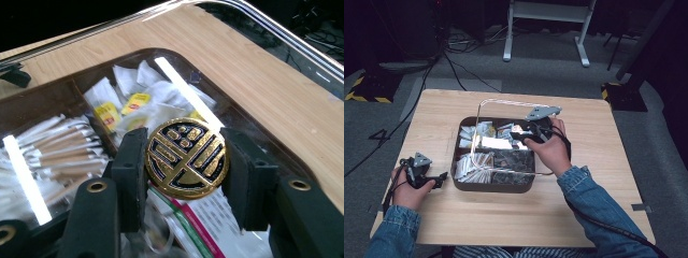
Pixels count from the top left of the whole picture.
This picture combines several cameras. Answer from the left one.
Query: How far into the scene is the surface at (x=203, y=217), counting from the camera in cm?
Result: 18.3
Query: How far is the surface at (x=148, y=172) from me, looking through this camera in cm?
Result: 8.6
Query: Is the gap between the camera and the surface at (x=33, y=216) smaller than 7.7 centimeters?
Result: No
